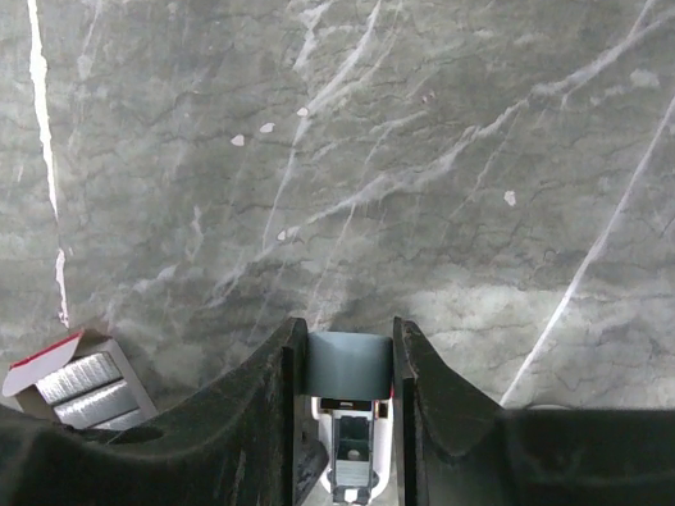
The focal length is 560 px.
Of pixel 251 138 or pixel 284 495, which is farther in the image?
pixel 251 138

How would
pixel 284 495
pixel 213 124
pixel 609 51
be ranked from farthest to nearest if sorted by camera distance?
pixel 213 124, pixel 609 51, pixel 284 495

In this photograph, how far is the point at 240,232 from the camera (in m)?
0.200

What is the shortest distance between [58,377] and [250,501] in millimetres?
168

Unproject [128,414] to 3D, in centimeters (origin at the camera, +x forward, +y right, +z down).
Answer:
(21.7, -8.0, 6.2)

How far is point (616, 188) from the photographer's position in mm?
177

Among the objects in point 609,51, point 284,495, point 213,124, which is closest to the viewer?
point 284,495

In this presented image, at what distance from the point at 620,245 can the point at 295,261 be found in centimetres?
11.2

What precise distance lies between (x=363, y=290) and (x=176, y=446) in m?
0.134

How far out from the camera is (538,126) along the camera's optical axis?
0.176 meters

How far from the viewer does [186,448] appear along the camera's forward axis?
0.213ft

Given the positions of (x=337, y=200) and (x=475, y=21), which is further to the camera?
(x=337, y=200)

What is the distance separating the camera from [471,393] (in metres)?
0.091

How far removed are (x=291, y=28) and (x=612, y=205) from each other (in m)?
0.120

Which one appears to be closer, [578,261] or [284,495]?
[284,495]

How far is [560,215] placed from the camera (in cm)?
18.2

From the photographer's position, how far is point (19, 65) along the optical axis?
0.197 metres

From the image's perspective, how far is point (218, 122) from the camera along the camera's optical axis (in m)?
0.192

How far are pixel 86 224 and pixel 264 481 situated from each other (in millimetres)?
152

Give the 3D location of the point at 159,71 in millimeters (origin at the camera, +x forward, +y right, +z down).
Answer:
(190, -59, -61)

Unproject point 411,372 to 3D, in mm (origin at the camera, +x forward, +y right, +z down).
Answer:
(102, 14, 22)

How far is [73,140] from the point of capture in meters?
0.201

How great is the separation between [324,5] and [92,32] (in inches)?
3.08
